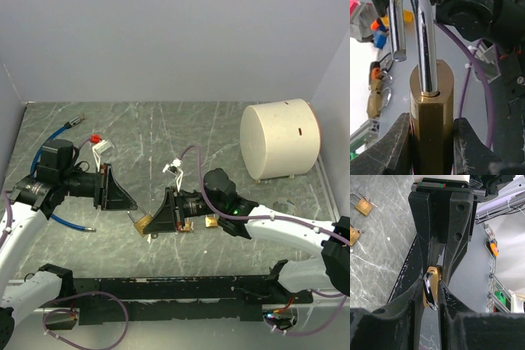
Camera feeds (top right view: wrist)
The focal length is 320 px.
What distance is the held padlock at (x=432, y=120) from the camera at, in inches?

4.4

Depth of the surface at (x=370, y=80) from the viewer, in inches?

35.0

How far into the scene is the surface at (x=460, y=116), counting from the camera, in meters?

0.511

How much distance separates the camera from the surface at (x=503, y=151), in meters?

0.406

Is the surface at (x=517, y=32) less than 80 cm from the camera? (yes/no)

Yes.

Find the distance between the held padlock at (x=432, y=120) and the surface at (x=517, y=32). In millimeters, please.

333

